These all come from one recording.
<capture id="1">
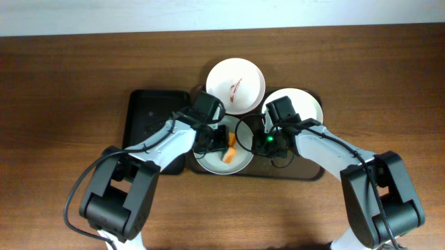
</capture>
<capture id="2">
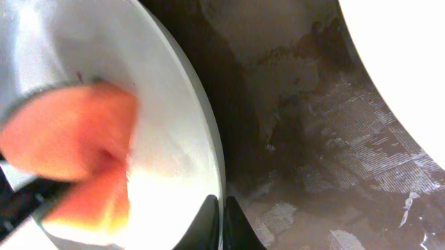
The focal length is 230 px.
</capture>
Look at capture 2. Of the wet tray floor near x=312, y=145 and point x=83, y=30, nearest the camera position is the wet tray floor near x=312, y=145.
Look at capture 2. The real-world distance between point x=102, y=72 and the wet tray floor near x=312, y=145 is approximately 11.2 cm.
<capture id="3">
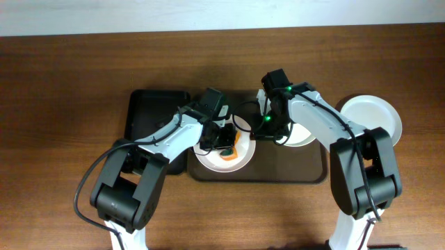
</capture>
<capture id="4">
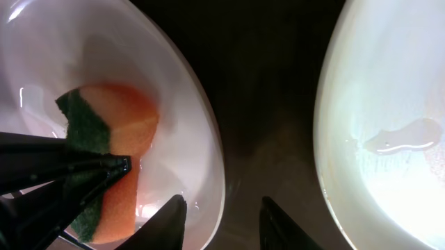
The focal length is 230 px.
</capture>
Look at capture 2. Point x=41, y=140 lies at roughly 10.1 cm from the camera.
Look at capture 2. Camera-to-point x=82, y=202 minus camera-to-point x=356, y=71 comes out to 4.1 cm.
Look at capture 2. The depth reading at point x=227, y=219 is 7.2 cm.
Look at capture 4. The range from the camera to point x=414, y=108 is 8.4 cm.
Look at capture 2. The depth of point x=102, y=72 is 12.3 cm.
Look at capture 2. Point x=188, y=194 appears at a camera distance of 11.5 cm.
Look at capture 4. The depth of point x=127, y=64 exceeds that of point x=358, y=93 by 3.2 cm.
